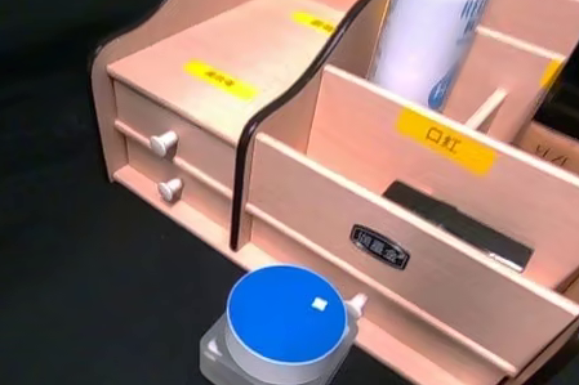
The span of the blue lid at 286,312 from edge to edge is 0.053 metres.
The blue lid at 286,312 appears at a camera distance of 0.226 metres.
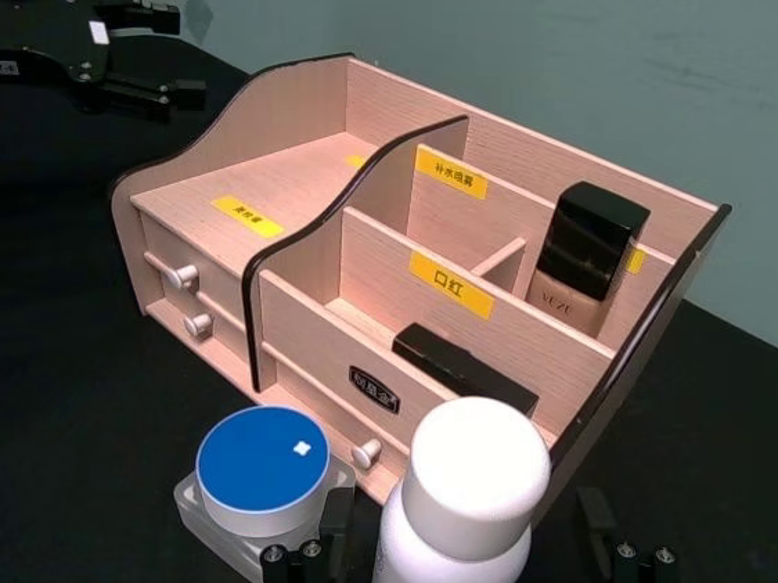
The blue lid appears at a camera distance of 0.226 metres.
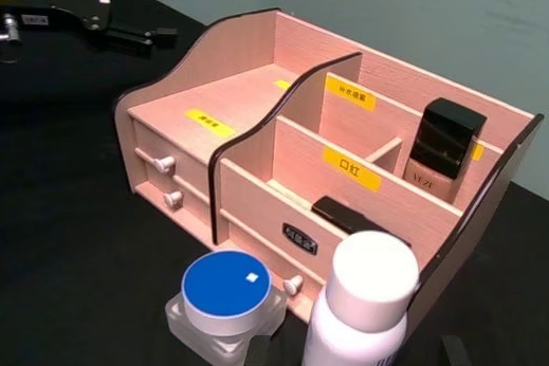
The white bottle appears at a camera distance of 0.162 metres.
